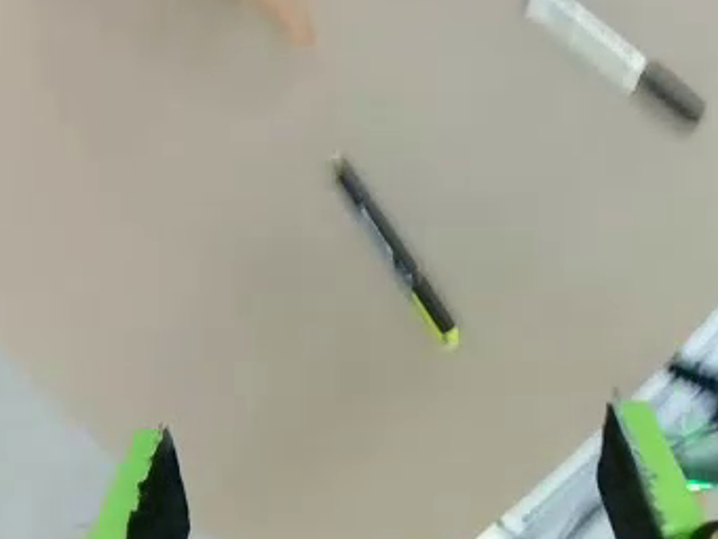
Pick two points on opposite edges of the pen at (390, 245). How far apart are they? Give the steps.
Actual size ≈ 13.5 cm
Edges: (334, 159), (456, 345)
Apparent size = √((456 - 334)² + (345 - 159)²) = 222 px
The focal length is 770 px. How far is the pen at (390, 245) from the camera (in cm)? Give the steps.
Distance from the camera = focal length · actual size / apparent size = 770 · 13.5 / 222 = 46.8 cm
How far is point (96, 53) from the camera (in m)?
0.46
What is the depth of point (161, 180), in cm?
46.3
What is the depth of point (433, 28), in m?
0.45
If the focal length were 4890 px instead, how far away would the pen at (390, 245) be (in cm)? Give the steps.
Distance from the camera = focal length · actual size / apparent size = 4890 · 13.5 / 222 = 297.4 cm
